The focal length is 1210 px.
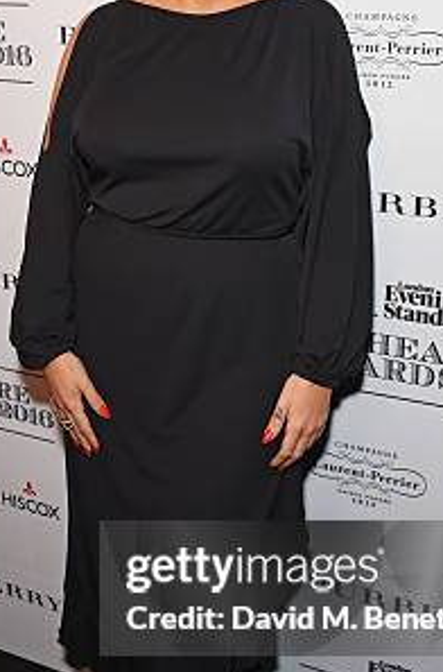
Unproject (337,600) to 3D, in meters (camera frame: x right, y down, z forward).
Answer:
(0.21, 0.48, 2.21)

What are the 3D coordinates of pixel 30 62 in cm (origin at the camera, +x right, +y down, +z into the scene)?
(-34, -49, 219)

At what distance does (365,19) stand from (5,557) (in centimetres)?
140

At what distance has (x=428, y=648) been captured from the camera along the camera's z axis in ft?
6.98

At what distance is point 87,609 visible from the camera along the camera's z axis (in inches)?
78.8

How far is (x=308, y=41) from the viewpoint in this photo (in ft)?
5.70

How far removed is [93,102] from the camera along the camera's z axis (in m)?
1.77

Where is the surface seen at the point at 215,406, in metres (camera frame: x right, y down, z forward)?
(-0.01, 0.10, 1.80)

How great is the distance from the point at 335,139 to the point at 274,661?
907mm

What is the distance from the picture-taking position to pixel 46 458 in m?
2.46

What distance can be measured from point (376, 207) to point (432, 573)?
0.64 metres

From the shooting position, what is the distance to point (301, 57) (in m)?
1.73

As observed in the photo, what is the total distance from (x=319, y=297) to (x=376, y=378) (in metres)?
0.32

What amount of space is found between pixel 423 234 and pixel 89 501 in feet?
2.22

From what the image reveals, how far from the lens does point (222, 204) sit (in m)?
1.72

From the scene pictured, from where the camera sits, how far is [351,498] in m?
2.11

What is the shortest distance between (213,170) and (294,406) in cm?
36

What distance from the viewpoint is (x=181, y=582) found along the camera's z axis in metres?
1.92

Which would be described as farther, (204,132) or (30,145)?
(30,145)

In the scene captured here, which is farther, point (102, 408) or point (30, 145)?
point (30, 145)

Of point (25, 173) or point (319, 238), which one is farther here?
point (25, 173)
